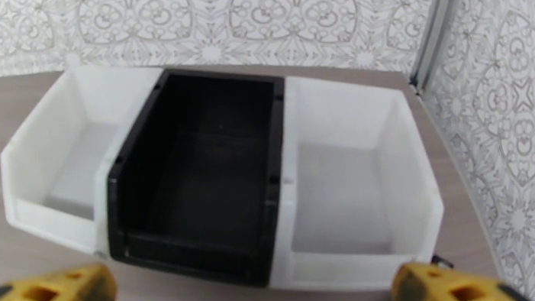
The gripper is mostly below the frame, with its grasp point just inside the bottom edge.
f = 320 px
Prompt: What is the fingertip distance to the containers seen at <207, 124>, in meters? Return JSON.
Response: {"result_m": 0.257}

